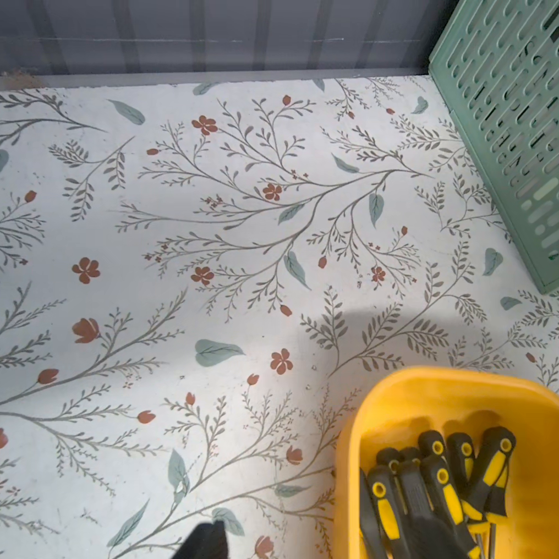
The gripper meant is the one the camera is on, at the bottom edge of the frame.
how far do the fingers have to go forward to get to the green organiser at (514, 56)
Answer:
29.7 centimetres along the approach axis.
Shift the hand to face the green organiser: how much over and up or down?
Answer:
Adjust 16.2 centimetres to the right and 13.8 centimetres up.
